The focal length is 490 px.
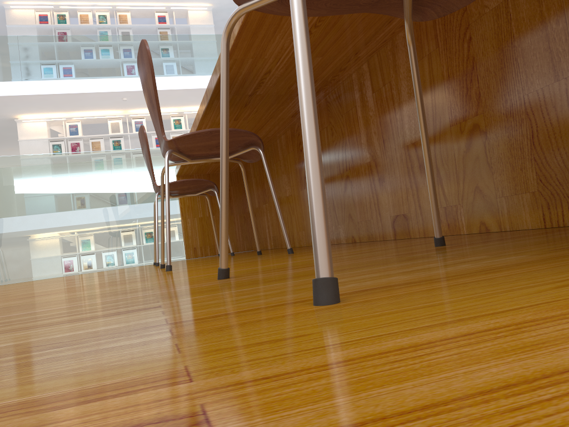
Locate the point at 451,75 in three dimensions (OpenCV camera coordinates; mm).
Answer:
(389, -321, 1149)

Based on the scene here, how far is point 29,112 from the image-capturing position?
8335 mm

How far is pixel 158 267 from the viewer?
1.99m

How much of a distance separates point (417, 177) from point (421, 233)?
0.15 metres

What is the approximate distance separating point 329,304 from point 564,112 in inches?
30.1

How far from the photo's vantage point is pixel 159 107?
58.5 inches

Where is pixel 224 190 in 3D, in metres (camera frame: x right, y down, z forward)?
(-0.08, -0.03, 0.69)

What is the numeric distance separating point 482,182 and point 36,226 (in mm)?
2729

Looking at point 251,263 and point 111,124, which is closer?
point 251,263

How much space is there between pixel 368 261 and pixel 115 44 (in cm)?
842

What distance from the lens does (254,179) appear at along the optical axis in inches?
122

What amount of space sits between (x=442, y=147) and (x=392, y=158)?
25 centimetres

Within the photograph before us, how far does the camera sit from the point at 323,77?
1.63m

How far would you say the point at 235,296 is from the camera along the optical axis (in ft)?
1.44

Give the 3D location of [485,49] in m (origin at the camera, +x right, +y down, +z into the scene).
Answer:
(0.42, -0.34, 1.03)

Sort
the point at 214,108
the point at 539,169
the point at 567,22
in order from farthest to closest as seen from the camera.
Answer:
the point at 214,108, the point at 539,169, the point at 567,22

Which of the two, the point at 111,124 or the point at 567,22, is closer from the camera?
the point at 567,22

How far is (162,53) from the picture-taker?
326 inches

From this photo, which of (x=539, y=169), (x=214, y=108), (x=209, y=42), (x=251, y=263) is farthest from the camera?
(x=209, y=42)

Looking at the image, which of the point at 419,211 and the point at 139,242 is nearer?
the point at 419,211

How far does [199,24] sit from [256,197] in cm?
754

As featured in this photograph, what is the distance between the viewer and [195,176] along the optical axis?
10.8ft

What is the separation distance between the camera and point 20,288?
1.64 meters
